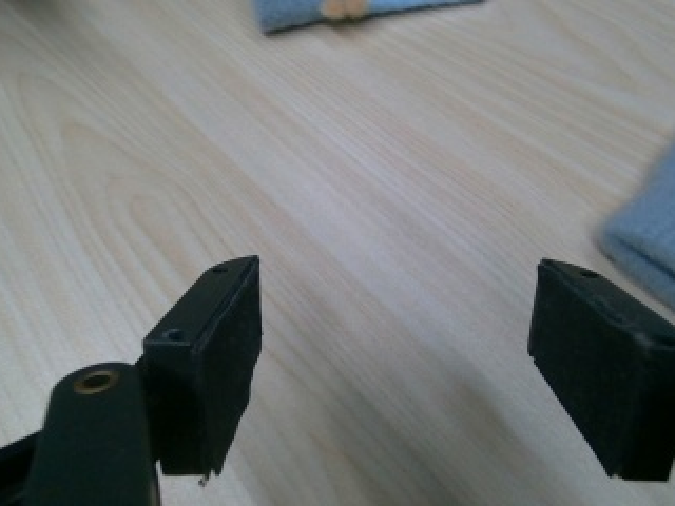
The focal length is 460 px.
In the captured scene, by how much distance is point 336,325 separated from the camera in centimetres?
13.5

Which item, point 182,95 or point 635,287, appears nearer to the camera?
point 635,287

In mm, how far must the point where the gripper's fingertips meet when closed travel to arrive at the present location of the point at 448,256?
39

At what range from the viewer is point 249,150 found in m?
0.171

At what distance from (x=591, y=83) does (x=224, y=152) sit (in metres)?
0.143

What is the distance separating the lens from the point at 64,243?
15.7cm

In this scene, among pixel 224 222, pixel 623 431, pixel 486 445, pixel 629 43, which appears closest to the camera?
pixel 623 431

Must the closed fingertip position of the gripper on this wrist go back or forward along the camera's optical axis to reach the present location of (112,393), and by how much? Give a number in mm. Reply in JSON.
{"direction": "back", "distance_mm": 54}

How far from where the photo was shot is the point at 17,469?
55 mm

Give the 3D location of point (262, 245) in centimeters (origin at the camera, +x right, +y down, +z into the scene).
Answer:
(-2.4, -0.2, 15.1)

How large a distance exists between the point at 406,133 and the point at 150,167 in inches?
3.74

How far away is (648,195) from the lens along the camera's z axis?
0.452 ft

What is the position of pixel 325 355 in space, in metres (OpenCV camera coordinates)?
(-0.003, 0.029, 0.131)

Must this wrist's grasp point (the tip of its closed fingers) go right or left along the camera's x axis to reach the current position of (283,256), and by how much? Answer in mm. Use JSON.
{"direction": "left", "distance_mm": 29}

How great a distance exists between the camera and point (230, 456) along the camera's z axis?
120 millimetres

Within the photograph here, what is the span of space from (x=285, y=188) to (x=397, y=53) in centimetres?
8.0

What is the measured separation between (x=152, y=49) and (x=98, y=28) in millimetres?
35

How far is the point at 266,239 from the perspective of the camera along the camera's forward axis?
15.2cm

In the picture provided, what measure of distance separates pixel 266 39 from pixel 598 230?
0.155 m

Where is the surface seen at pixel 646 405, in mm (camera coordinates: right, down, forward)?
(44, 22, 64)

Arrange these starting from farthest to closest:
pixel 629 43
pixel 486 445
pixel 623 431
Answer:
pixel 629 43 → pixel 486 445 → pixel 623 431

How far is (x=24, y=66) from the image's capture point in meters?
0.206

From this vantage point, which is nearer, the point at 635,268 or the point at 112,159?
the point at 635,268

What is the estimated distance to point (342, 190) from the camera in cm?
15.8

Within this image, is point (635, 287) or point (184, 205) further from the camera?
point (184, 205)

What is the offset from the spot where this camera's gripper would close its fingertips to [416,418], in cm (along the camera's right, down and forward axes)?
(0.9, 3.7, 0.9)

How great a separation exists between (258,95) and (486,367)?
0.436 ft
